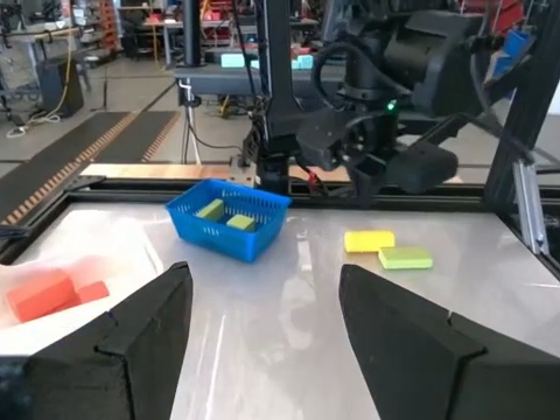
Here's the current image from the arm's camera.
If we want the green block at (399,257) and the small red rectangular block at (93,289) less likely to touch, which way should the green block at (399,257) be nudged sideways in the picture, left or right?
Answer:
right
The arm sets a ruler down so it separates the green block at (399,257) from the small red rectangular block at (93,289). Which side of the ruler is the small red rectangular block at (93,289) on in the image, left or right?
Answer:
left
